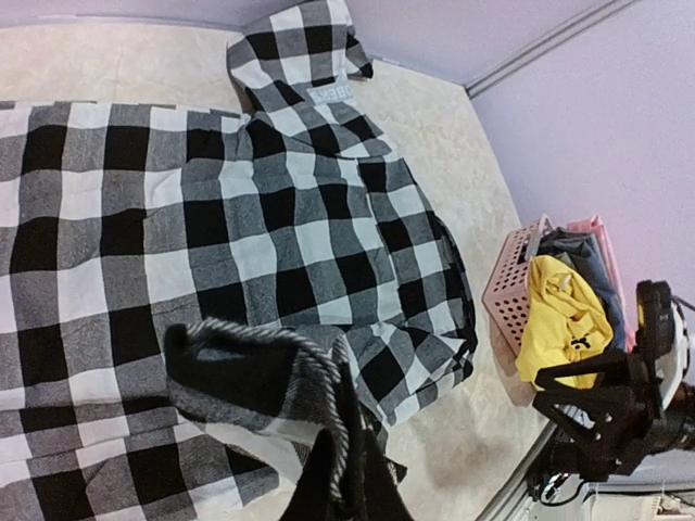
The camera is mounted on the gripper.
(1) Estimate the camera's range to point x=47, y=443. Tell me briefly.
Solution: Approximately 16.7cm.
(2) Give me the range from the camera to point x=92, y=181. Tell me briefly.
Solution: 24.3cm, roughly.
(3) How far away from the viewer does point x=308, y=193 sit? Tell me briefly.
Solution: 37.7cm, roughly.
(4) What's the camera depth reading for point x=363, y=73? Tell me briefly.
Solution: I'd say 48.3cm.
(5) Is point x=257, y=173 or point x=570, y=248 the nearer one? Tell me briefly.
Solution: That would be point x=257, y=173.
